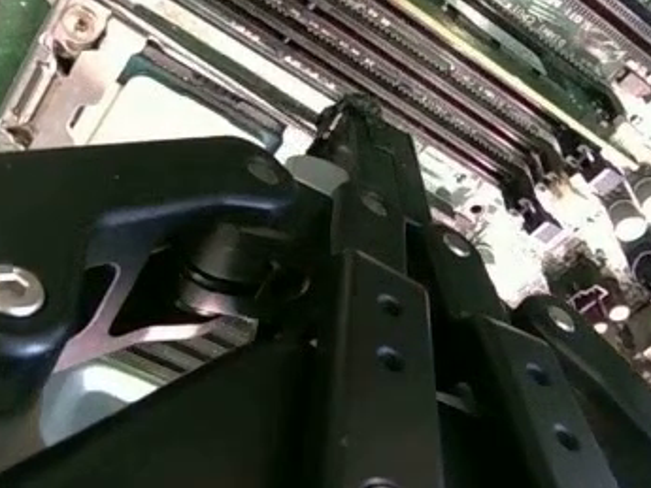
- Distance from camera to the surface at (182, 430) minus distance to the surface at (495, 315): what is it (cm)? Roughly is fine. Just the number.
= -4
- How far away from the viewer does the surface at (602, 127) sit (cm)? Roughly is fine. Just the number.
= 16
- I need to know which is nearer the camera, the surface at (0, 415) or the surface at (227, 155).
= surface at (0, 415)
